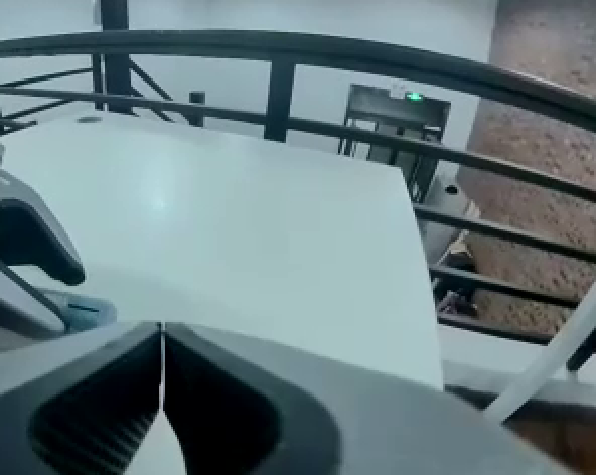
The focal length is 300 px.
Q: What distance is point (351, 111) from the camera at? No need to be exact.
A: It's 5.2m away.
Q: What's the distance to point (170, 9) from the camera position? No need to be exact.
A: Roughly 3.5m.
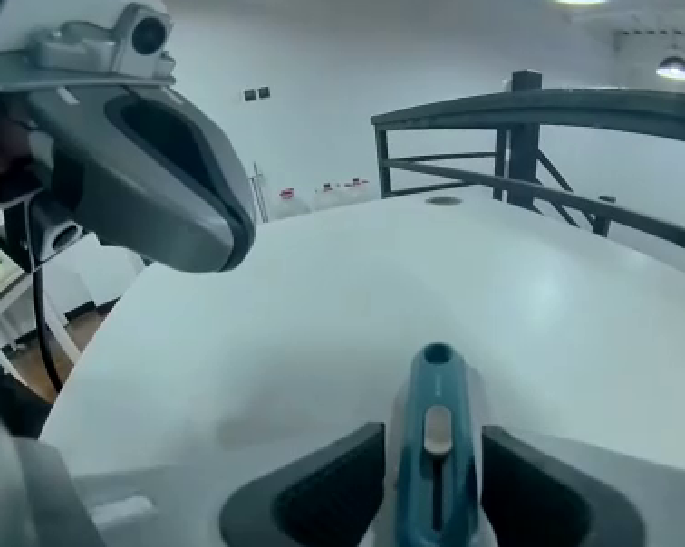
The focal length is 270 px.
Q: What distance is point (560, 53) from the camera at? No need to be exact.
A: It's 2.3m away.
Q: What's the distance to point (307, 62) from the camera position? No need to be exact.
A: Roughly 2.2m.
